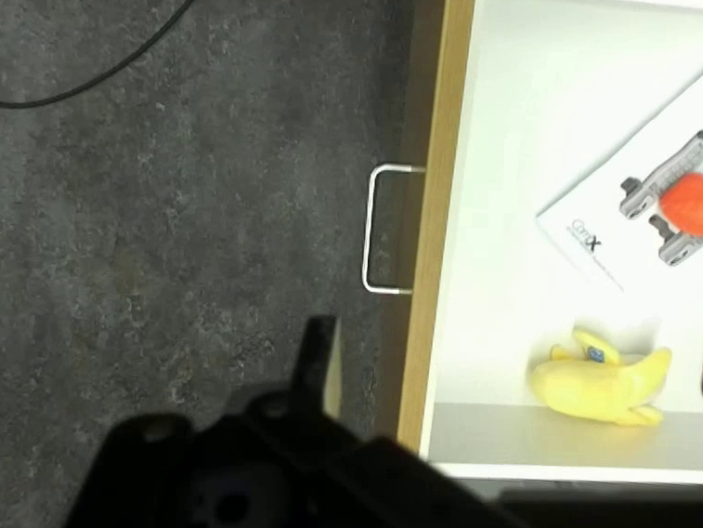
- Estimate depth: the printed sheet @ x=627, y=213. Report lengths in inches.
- 22.6 inches
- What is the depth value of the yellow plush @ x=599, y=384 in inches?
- 22.8 inches
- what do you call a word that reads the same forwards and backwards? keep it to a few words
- a palindrome
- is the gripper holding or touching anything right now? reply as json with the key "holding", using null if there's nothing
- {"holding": null}
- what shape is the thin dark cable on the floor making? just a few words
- a gentle curve
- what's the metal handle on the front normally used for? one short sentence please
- it's used for pulling the drawer open or pushing it shut.
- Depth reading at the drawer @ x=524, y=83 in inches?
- 21.0 inches
